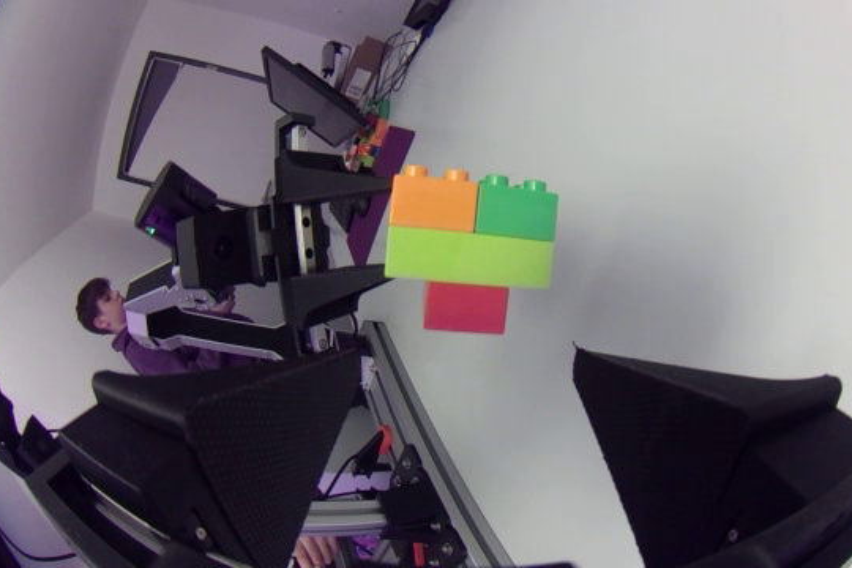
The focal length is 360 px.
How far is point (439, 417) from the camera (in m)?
0.418
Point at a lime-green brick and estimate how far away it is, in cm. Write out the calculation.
Pixel: (431, 254)
Edges: (387, 251), (549, 266)
Size in pixels = sqrt((549 - 387)**2 + (266 - 251)**2) = 163 px
Actual size ~ 6.1 cm
Distance = focal length * actual size / size in pixels = 360 * 6.1 / 163 = 13.5 cm
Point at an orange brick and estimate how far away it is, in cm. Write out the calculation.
Pixel: (431, 199)
Edges: (391, 194), (476, 201)
Size in pixels = sqrt((476 - 391)**2 + (201 - 194)**2) = 85 px
Actual size ~ 3.1 cm
Distance = focal length * actual size / size in pixels = 360 * 3.1 / 85 = 13.1 cm
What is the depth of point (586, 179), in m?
0.306
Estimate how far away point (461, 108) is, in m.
0.555
